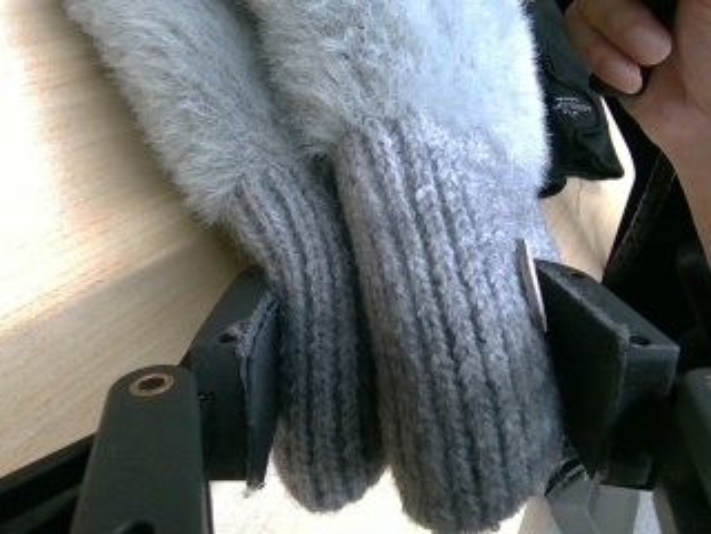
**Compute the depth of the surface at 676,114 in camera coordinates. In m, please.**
0.206

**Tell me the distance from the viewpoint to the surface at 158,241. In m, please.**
0.114

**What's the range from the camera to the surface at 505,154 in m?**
0.091

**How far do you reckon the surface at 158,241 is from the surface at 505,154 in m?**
0.080

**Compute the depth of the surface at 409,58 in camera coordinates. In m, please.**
0.086

